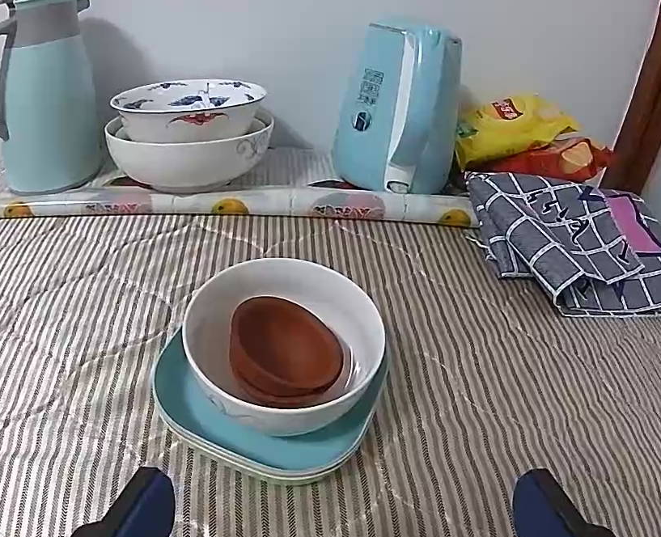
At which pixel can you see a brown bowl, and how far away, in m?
(283, 351), 0.305 m

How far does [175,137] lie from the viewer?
48.0 cm

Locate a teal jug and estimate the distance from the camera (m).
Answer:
(41, 90), 0.461 m

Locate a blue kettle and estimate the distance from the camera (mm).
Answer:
(401, 105), 513 mm

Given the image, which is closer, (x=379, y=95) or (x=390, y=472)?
(x=390, y=472)

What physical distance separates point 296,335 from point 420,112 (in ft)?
0.90

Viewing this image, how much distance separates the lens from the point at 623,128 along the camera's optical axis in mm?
721

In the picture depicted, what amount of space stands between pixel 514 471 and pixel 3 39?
2.536 ft

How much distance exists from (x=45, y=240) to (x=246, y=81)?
33.1 cm

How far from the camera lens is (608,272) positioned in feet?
1.61

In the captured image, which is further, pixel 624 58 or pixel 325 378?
pixel 624 58

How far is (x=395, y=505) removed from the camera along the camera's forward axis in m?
0.28

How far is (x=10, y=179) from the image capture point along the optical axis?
51.4 centimetres

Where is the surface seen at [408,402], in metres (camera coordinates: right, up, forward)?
(0.058, -0.099, 0.357)

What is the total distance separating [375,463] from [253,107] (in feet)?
1.29

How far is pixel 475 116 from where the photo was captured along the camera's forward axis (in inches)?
25.22

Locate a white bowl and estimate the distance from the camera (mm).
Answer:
(286, 407), 280 mm

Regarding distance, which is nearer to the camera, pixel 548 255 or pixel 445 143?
pixel 548 255

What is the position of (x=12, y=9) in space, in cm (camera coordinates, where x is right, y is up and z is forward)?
(-35.0, 30.5, 41.6)

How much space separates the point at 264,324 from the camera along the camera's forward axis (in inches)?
12.05

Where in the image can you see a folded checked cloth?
(581, 245)

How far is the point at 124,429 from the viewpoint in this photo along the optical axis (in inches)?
12.03
